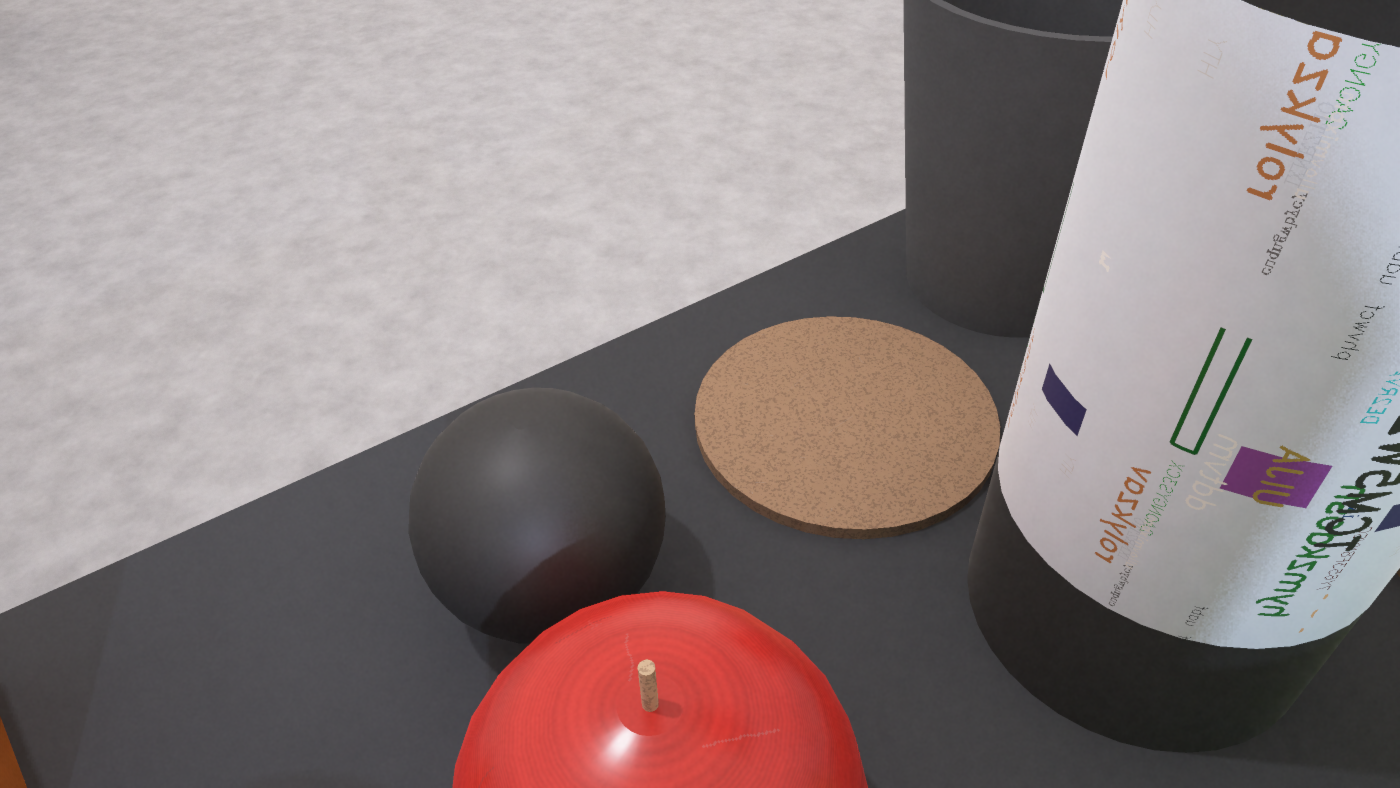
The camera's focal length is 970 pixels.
**How much more remote from the camera is the coaster at [847, 427] than the ball at [535, 511]?
Options: 8.0 cm | 36.8 cm | 17.2 cm**
8.0 cm

**In three-dimensional space, how far apart are the coaster at [847, 427] and the ball at [535, 511]?
Options: 11.0 cm | 5.2 cm | 2.5 cm | 1.2 cm**
11.0 cm

**what is distance of pixel [1202, 414] to the camera
Options: 8.2 cm | 4.6 cm | 14.9 cm**
14.9 cm

**Need depth of pixel [123, 661] from the camera.
Options: 40.3 cm | 12.7 cm | 71.9 cm | 22.6 cm**
22.6 cm

**Which lies at a shorter distance from the camera: pixel [702, 100] or pixel [631, 745]?
Options: pixel [631, 745] | pixel [702, 100]**
pixel [631, 745]

**How far does pixel [571, 263] lie from the point of view of this shot?
Options: 183.4 cm | 49.0 cm | 94.8 cm**
183.4 cm

